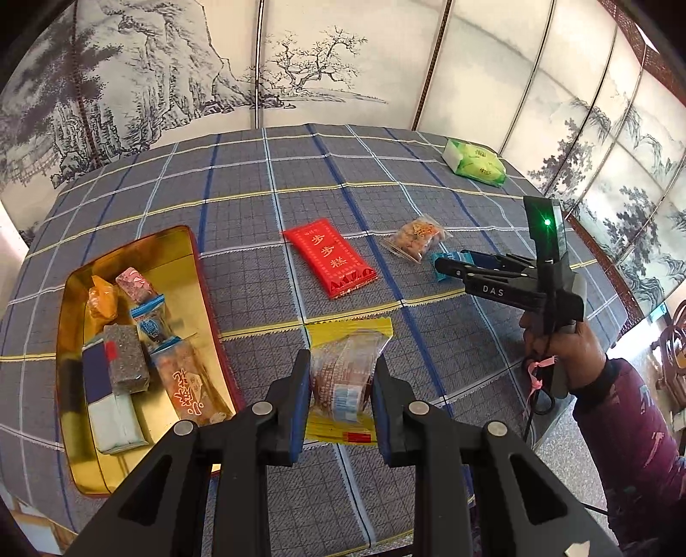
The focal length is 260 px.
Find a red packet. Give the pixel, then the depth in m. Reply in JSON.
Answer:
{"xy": [328, 262], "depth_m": 0.283}

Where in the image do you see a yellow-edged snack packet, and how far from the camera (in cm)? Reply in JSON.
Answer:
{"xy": [345, 377], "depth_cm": 10.3}

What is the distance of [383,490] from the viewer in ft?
0.555

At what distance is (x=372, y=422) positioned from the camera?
4.11 inches

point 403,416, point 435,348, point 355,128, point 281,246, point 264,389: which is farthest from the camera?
point 355,128

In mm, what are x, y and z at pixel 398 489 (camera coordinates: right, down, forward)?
(47, 165, 170)

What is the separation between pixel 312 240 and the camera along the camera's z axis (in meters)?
0.298

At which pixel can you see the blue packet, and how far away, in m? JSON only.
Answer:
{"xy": [440, 276], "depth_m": 0.302}

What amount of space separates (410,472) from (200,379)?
189 millimetres

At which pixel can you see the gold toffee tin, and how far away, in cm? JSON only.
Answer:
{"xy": [131, 248], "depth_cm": 21.7}

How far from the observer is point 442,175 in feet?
1.563

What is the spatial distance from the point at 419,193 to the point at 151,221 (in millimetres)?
431

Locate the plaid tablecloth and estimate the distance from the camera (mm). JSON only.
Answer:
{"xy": [257, 172], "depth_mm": 392}

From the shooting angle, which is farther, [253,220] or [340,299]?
[253,220]

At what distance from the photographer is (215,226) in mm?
309

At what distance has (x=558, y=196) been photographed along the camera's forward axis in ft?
3.623

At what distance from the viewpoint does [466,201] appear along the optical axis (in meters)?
0.434

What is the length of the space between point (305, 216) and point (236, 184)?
138mm

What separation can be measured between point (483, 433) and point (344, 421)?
0.194 ft

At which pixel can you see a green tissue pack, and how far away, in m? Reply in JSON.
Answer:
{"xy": [474, 163], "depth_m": 0.465}

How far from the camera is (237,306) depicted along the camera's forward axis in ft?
0.820

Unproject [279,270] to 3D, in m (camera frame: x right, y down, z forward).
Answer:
(-0.068, -0.023, 0.283)

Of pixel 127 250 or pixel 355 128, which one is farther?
pixel 355 128
